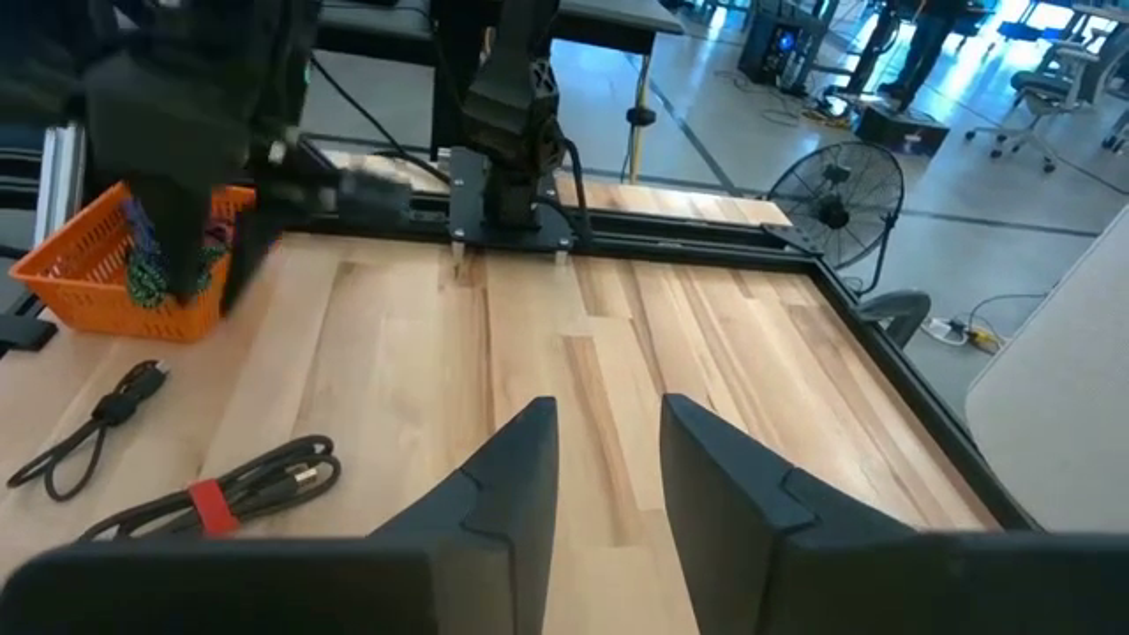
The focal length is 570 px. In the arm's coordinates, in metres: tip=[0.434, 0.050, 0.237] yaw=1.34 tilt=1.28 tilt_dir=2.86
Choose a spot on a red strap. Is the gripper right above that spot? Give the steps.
Red strap: pixel (221, 522)
Spot straight below the gripper: below the image
Offset right in the image ≈ -0.158 m
Offset up in the image ≈ 0.103 m
Image right, in the arm's axes = (cos(yaw), sin(yaw)) = (cos(1.34), sin(1.34)) = (0.229, 0.973)
Image up, in the arm's axes = (-sin(yaw), cos(yaw)) = (-0.973, 0.229)
Move = offset right · image right + offset up · image up = -0.158 · (0.229, 0.973) + 0.103 · (-0.973, 0.229) = (-0.136, -0.130) m
New position = tip + move = (0.434, 0.050) + (-0.136, -0.130) = (0.298, -0.080) m
Distance to move = √((-0.136)² + (-0.130)²) = 0.188 m
Lined up (within 0.02 m)? 0.188 ≥ 0.02, so no
